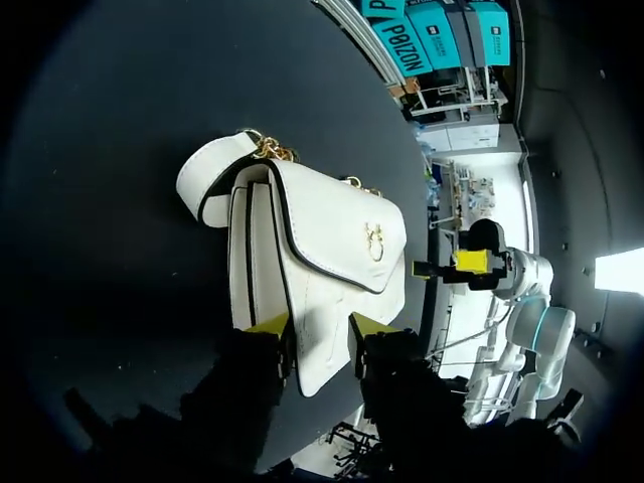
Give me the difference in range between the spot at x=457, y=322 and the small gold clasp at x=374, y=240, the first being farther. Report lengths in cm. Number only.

360.3

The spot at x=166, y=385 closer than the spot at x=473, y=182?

Yes.

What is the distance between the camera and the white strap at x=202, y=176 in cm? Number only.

8.7

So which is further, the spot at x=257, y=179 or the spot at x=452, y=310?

spot at x=452, y=310

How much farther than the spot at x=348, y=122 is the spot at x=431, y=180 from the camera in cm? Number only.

338.6

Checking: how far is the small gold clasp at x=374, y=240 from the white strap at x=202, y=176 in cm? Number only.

12.2

